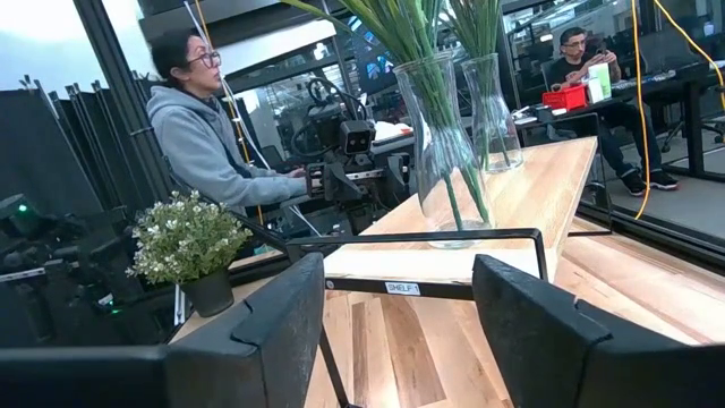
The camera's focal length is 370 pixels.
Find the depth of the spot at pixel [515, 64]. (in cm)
378.8
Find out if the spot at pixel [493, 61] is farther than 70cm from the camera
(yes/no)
No
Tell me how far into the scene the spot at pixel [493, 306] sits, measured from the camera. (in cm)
9.1
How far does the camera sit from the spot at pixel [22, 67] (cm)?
227.5
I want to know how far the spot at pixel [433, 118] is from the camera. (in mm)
274
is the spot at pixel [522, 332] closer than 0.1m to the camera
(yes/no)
Yes
